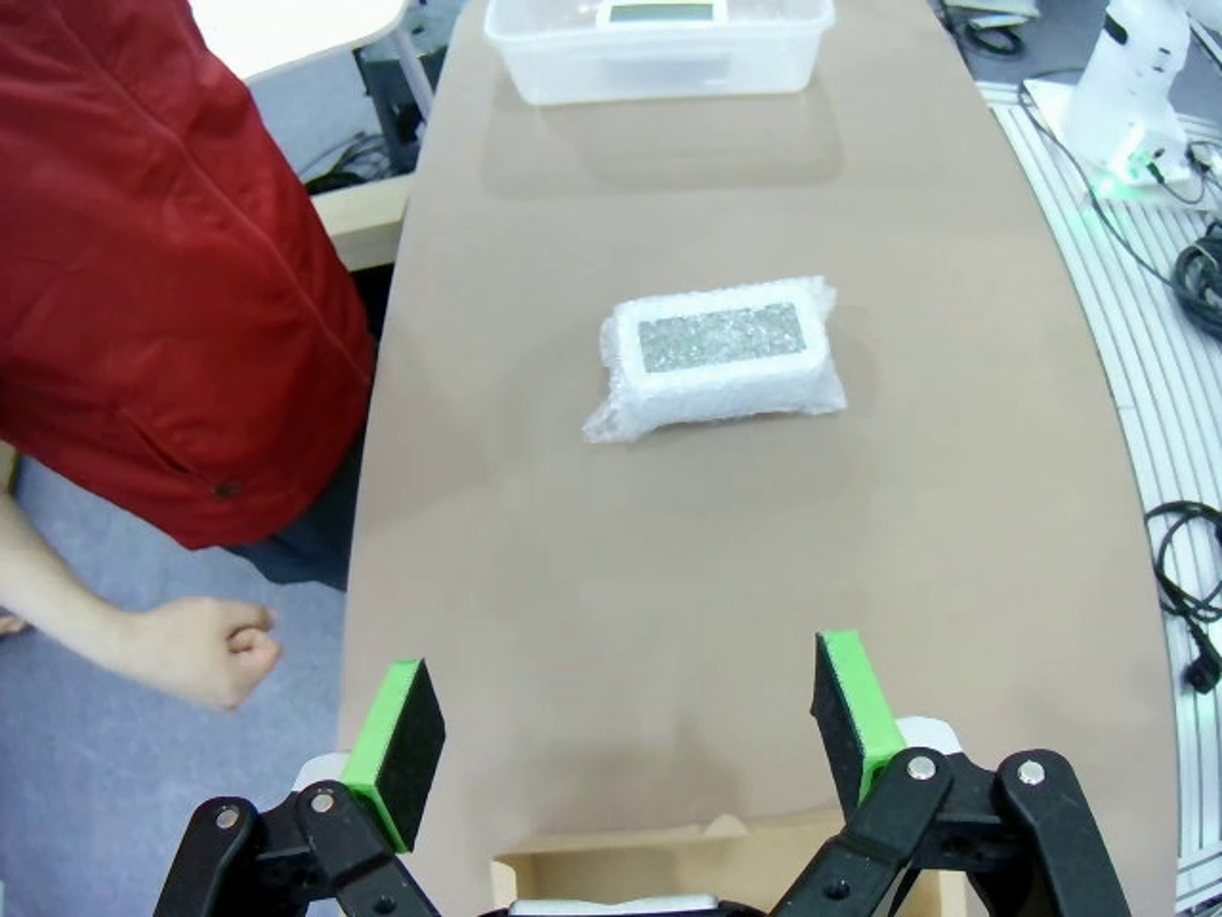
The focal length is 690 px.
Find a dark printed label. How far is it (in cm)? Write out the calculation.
Position in the image: (720, 360)
Edge pixels: (642, 347), (799, 325)
Span in pixels = √((799 − 642)² + (347 − 325)²) = 159 px
Actual span ≈ 10.8 cm
Distance from the camera = focal length × actual span ÷ span in pixels = 690 × 10.8 ÷ 159 = 46.9 cm
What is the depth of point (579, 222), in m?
0.572
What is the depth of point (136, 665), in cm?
38.3
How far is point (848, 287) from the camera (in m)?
0.521
